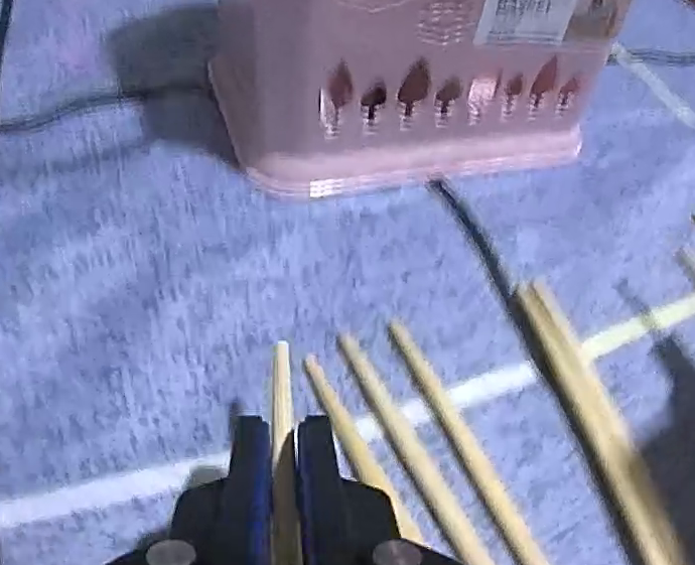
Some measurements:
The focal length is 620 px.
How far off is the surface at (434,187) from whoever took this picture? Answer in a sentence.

That's 22.0 centimeters.

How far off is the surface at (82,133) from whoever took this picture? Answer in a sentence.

That's 21.3 centimeters.

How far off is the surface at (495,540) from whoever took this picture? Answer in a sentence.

That's 14.6 centimeters.

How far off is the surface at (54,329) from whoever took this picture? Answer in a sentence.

That's 16.2 centimeters.

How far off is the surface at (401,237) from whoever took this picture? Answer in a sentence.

That's 20.3 centimeters.

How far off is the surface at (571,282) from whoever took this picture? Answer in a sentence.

That's 20.2 centimeters.

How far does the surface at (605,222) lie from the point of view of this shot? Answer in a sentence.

The depth is 22.3 centimeters.

